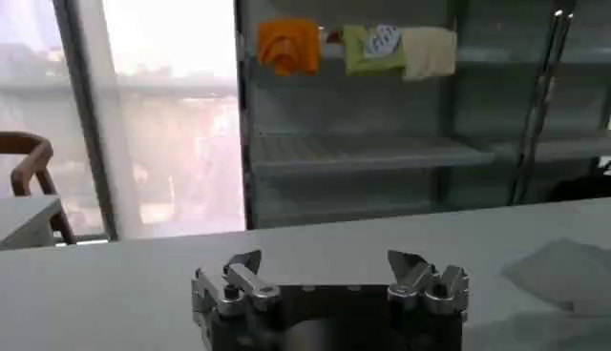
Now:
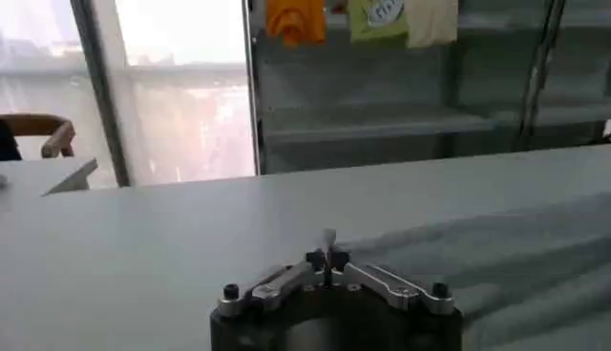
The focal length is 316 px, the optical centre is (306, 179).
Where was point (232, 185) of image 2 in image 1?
[204, 245]
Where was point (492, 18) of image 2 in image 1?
[491, 52]
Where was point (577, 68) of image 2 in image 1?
[573, 100]
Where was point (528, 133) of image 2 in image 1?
[527, 167]
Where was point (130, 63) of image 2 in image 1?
[118, 82]
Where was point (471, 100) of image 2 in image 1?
[468, 131]
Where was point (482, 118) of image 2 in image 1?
[480, 152]
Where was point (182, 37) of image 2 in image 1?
[173, 57]
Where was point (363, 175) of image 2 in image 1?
[353, 235]
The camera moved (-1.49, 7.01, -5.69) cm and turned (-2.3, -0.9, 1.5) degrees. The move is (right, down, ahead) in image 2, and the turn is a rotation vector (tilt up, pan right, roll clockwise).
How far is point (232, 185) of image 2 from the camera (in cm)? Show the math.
Match in image 1: (204, 245)
Lens distortion: small
With the camera's turn undone = (204, 245) rotated by (2.3, 0.9, -1.5) degrees = (212, 234)
Disparity in y = 234 - 185 = 49 px
Pixels from centre = 234 - 179 = 55 px
Depth = (focal length * move down - pixels from centre * move ahead) / disparity = (316 * 7.01 - 55 * (-5.69)) / 49 = (2215.16 - (-312.95)) / 49 = 2528.11 / 49 = 51.6 cm
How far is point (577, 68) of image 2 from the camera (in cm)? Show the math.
Match in image 1: (573, 100)
Lens distortion: small
With the camera's turn undone = (573, 100) rotated by (2.3, 0.9, -1.5) degrees = (582, 78)
Disparity in y = 78 - 68 = 10 px
Pixels from centre = 78 - 179 = -101 px
Depth = (focal length * move down - pixels from centre * move ahead) / disparity = (316 * 7.01 - (-101) * (-5.69)) / 10 = (2215.16 - 574.69) / 10 = 1640.47 / 10 = 164.0 cm
